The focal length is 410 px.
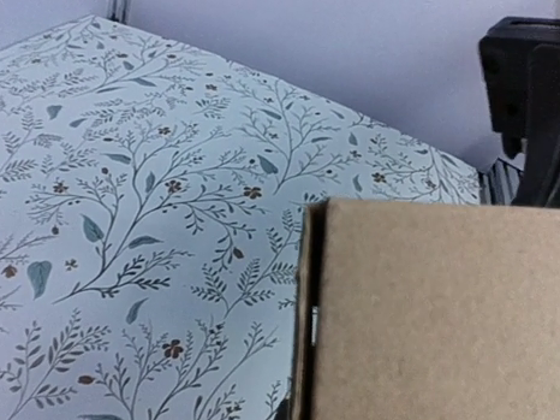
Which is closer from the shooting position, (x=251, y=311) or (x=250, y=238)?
(x=251, y=311)

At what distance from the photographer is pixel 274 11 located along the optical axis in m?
0.595

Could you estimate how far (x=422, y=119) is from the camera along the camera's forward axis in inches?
23.81

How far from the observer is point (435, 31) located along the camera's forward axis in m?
0.524

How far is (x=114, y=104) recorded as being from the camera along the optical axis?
0.444 metres

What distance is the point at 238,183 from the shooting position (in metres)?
0.397

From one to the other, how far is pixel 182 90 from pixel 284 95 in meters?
0.145

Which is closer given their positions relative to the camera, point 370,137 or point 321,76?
point 370,137

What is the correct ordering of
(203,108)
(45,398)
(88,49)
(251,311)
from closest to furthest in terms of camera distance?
(45,398) < (251,311) < (203,108) < (88,49)

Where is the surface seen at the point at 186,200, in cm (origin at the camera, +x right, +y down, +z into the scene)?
(-8.4, -0.9, 36.3)

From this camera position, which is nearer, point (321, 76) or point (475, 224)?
point (475, 224)

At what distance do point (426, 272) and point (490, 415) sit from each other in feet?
0.065

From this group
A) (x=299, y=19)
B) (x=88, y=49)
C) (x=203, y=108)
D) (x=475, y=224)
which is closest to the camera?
(x=475, y=224)

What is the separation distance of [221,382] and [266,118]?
0.337 m

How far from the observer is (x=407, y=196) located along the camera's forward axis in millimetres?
457

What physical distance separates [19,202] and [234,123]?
0.259m

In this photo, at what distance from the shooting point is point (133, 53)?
0.549 m

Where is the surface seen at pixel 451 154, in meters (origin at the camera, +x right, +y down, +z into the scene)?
(0.276, -0.090, 0.618)

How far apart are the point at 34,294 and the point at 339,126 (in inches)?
16.35

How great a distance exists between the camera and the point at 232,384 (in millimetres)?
250

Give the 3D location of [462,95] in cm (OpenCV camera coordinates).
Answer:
(27.3, -17.3, 56.0)

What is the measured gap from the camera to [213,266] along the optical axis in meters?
0.317

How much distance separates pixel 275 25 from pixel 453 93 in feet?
0.975
